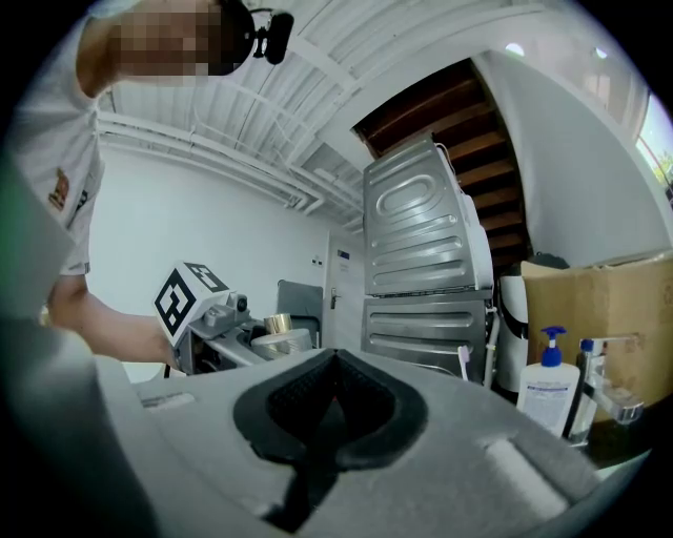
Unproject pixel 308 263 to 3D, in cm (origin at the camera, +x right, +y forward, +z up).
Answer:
(-44.2, 234.8, 5.9)

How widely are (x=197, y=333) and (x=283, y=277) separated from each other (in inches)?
78.50

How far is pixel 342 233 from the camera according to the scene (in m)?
3.063

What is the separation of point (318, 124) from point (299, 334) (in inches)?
67.91

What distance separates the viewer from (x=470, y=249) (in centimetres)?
46.5

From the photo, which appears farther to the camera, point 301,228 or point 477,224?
point 301,228

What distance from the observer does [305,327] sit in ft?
6.174

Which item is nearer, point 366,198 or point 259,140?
point 366,198

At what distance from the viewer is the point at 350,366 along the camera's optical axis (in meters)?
0.086

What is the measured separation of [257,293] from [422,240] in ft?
5.767

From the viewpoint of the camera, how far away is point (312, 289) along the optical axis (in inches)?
83.13

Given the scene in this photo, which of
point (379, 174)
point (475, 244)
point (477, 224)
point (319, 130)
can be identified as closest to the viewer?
point (475, 244)

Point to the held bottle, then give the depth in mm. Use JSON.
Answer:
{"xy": [279, 337], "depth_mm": 151}

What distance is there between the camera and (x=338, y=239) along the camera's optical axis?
9.636ft

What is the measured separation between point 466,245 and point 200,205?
2333 mm

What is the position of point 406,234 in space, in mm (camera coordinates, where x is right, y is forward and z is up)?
(305, 667, 144)

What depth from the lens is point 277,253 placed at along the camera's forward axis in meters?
2.011

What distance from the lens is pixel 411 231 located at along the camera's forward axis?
0.652 metres
